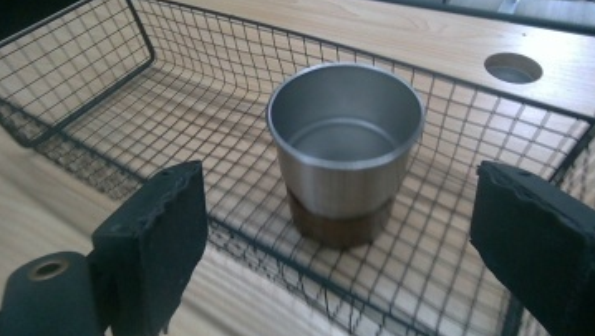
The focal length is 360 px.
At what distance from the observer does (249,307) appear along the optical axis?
20.7 centimetres

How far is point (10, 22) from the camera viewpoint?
2.588ft

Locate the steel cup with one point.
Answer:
[343,139]

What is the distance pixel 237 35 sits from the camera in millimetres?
401

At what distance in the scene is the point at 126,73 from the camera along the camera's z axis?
0.366 meters

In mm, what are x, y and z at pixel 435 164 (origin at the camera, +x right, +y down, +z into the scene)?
(100, -3, 259)

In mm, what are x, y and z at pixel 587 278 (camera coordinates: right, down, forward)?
(51, 19, 61)

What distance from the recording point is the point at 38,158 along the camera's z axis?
302 millimetres

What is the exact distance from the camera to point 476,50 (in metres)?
0.350

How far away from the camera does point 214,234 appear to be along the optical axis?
0.758ft

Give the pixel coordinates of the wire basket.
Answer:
[57, 62]

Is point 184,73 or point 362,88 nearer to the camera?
point 362,88

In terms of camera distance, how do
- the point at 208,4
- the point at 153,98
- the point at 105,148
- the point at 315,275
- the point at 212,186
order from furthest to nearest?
the point at 208,4, the point at 153,98, the point at 105,148, the point at 212,186, the point at 315,275

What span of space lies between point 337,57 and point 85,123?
0.241 meters

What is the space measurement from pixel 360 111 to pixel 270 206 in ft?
0.288

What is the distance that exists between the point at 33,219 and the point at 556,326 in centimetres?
30.6

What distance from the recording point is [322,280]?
13.0 cm

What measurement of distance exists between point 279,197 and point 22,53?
14.99 inches

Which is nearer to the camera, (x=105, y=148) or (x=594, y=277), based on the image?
(x=594, y=277)
